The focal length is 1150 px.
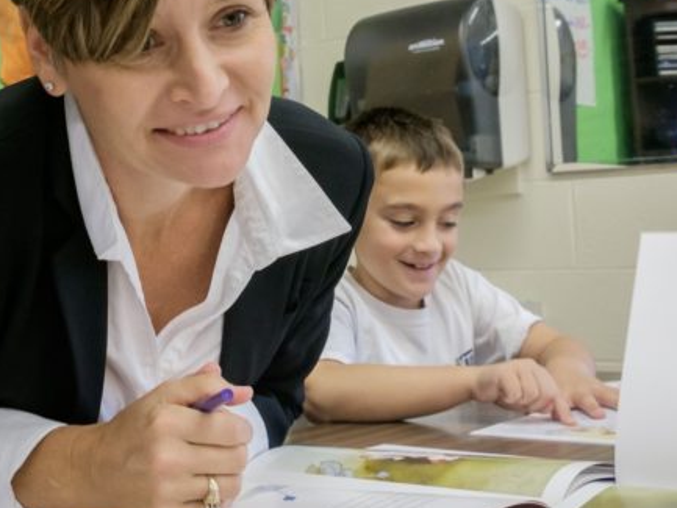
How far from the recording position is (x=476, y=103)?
269 cm

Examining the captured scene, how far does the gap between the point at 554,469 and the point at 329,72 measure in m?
2.44

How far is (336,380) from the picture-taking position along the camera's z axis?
1.32 meters

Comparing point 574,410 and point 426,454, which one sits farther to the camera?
point 574,410

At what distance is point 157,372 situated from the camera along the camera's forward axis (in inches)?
39.7

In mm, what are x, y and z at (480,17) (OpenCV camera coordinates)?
(336, -562, 2726)

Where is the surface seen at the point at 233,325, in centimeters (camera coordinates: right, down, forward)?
(-9, 6, 102)

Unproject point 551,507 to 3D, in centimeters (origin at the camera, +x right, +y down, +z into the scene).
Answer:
(14, 16, 77)

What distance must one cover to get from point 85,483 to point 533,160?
2179 mm

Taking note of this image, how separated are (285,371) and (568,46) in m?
1.81

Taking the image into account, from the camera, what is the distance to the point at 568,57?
2750 millimetres

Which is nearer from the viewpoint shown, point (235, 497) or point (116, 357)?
point (235, 497)

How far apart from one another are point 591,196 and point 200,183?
6.32ft

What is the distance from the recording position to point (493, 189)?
2877mm

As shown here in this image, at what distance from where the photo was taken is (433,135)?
1.89 m

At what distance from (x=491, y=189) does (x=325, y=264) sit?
71.2 inches

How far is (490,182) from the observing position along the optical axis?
2.87m

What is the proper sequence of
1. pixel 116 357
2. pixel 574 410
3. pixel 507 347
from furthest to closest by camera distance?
pixel 507 347
pixel 574 410
pixel 116 357

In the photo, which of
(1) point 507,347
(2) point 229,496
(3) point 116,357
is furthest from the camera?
(1) point 507,347

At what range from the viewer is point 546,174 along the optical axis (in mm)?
2809

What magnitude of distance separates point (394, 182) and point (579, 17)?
110 cm

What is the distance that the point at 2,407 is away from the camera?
0.91m

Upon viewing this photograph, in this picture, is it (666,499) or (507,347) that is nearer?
(666,499)
